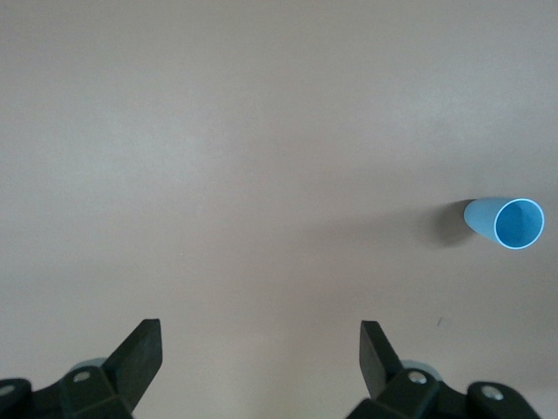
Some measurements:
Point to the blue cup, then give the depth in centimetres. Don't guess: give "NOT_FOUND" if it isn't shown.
510,223, 56.9 cm

